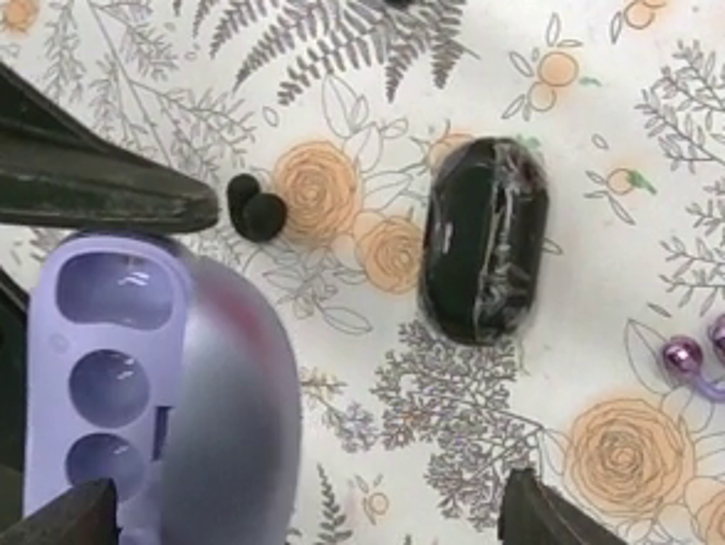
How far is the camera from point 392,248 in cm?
35.4

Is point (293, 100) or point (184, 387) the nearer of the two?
point (184, 387)

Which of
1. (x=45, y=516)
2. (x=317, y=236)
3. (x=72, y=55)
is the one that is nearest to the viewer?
(x=45, y=516)

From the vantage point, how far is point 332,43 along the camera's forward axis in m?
0.37

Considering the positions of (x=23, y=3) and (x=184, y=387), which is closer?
(x=184, y=387)

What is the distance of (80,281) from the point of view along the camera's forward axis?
0.504 feet

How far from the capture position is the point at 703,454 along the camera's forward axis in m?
0.30

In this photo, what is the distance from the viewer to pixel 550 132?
0.33 m

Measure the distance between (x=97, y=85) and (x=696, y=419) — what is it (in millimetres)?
275

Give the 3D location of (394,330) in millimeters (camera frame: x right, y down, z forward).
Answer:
(11, 21, 352)

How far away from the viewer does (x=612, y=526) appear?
0.31 meters

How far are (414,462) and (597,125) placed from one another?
0.427 ft

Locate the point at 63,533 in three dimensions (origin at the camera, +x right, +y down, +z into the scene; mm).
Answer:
(-36, 31, 113)

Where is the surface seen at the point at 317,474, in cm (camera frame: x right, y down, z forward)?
(-1.7, 7.6, 36.3)

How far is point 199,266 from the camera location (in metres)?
0.15

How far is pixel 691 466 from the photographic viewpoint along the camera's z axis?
0.999 feet

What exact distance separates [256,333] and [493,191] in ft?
0.56

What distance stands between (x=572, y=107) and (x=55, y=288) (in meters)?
0.22

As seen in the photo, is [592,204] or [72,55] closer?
[592,204]

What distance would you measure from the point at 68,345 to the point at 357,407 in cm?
21.3

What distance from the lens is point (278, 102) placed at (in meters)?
0.38

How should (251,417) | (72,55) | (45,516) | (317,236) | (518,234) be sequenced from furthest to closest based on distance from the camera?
(72,55) > (317,236) > (518,234) > (251,417) > (45,516)
